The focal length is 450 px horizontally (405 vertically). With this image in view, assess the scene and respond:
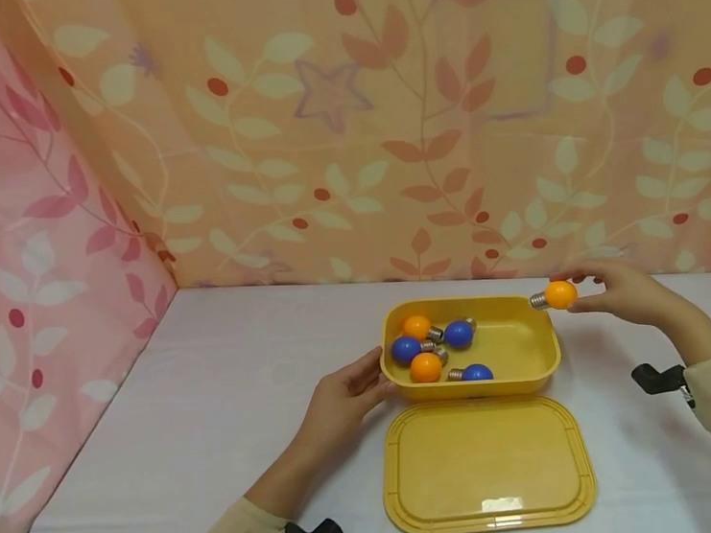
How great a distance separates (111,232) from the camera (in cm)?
71.7

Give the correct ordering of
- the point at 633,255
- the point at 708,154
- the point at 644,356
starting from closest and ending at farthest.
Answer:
the point at 708,154, the point at 644,356, the point at 633,255

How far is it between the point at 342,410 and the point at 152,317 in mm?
417

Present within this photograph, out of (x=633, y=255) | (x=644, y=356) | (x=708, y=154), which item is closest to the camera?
(x=708, y=154)

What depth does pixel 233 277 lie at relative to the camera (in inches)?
33.93

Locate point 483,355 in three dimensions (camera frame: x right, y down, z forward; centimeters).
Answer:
(18.9, 14.8, 64.9)

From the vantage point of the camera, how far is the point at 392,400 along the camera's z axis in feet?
2.09

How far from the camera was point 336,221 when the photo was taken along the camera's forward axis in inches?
28.87

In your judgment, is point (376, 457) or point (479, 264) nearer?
point (376, 457)

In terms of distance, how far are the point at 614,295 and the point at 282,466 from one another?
16.55 inches

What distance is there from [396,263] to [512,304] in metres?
0.22

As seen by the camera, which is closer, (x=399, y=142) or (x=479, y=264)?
(x=399, y=142)

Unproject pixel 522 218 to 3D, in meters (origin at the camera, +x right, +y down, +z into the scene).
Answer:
(0.267, -0.085, 0.684)

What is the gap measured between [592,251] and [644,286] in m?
0.28

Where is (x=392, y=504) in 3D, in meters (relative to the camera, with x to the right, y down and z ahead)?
(0.045, 0.303, 0.531)

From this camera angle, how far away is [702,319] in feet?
1.35

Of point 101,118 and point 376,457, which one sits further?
point 101,118

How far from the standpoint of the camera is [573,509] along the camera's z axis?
47.9 centimetres

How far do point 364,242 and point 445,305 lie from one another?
0.597 feet

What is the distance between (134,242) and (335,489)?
1.638 ft

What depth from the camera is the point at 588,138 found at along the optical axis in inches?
21.98

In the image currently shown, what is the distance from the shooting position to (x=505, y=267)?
0.77m

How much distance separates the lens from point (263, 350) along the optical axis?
2.457 ft
